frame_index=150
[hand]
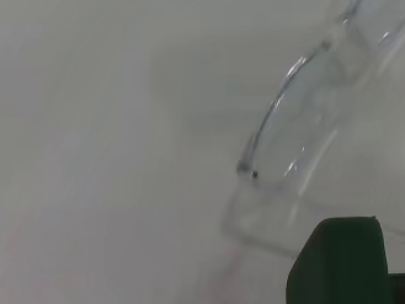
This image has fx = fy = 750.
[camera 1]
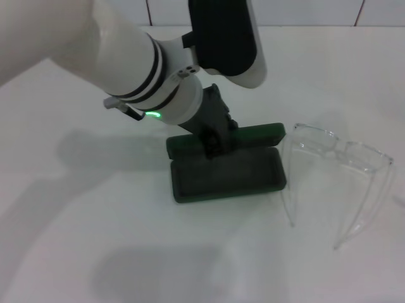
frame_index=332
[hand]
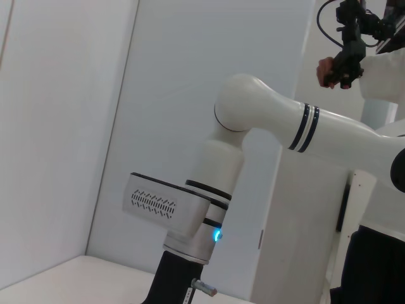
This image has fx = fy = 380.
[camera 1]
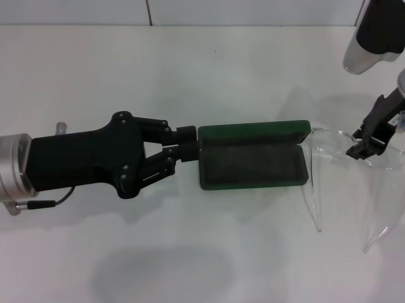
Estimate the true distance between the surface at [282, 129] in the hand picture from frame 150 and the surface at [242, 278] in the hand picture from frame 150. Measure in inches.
Measured in 3D, the distance from the surface at [282, 129] in the hand picture from frame 150 to the surface at [242, 278] in the hand picture from frame 150 is 2.7 inches.
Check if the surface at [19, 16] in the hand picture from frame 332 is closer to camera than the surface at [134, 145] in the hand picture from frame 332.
yes
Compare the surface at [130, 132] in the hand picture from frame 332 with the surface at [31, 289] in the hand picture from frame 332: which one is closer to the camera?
Comparing the surface at [130, 132] in the hand picture from frame 332 and the surface at [31, 289] in the hand picture from frame 332, the smaller distance from the camera belongs to the surface at [31, 289] in the hand picture from frame 332.
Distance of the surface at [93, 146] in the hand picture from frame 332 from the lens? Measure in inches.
By my estimate, the surface at [93, 146] in the hand picture from frame 332 is 32.7 inches from the camera.
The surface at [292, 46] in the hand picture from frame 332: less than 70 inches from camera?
yes
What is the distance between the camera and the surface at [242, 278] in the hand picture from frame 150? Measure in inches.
In camera coordinates, the surface at [242, 278] in the hand picture from frame 150 has a depth of 12.3 inches.
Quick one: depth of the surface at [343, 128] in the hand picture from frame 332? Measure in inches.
Seen from the camera, the surface at [343, 128] in the hand picture from frame 332 lies at a depth of 20.0 inches.
